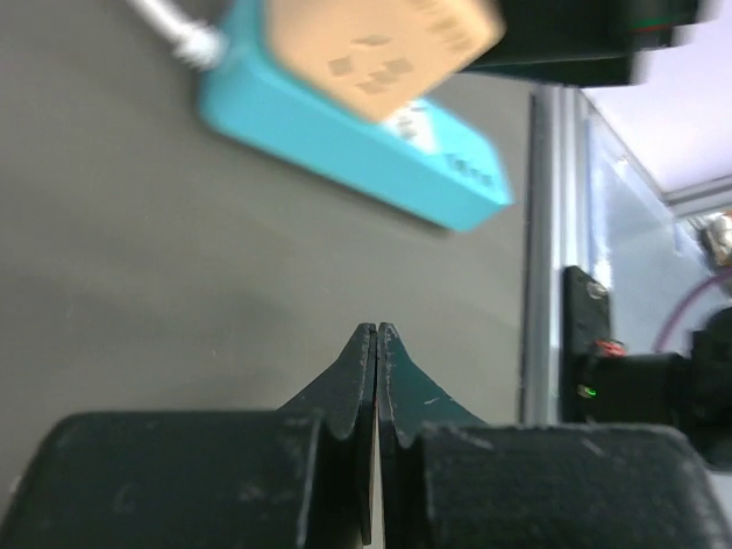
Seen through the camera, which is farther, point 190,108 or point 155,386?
point 190,108

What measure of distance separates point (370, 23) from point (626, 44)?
0.08m

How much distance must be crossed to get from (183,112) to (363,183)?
8.1cm

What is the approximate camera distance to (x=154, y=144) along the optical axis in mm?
163

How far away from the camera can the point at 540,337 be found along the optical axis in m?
0.32

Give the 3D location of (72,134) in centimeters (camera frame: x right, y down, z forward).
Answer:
(-9.4, -4.5, 14.6)

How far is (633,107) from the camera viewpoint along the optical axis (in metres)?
0.47

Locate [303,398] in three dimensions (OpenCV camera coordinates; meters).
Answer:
(-0.012, 0.024, 0.087)

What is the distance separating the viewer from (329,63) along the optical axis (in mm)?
152

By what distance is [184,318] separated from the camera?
158 millimetres

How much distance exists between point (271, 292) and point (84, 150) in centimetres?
8.0

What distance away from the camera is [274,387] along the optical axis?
0.577ft

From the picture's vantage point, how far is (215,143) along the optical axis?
0.587ft

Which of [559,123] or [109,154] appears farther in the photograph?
[559,123]

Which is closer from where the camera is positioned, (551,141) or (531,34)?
(531,34)

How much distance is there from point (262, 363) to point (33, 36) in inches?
5.15

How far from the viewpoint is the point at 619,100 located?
461 mm
